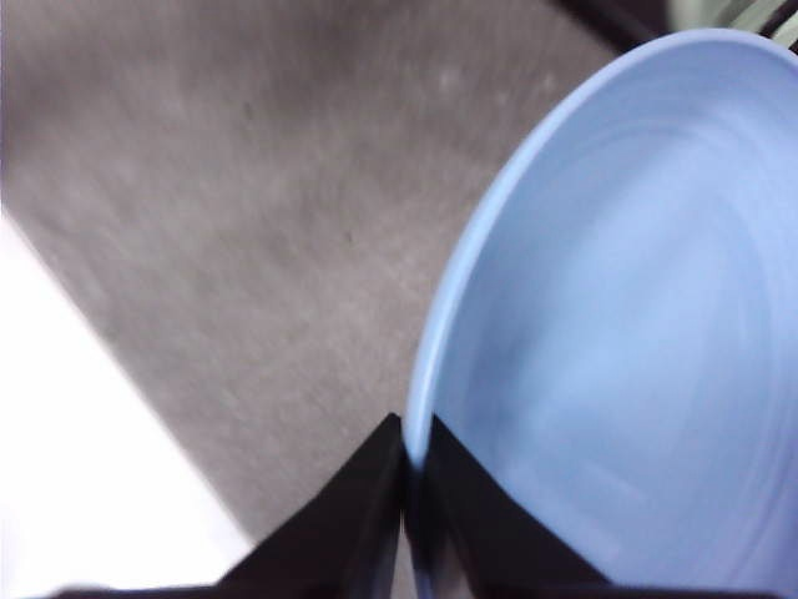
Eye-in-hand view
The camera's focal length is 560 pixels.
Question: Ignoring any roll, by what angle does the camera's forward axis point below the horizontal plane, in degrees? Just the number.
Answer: 72

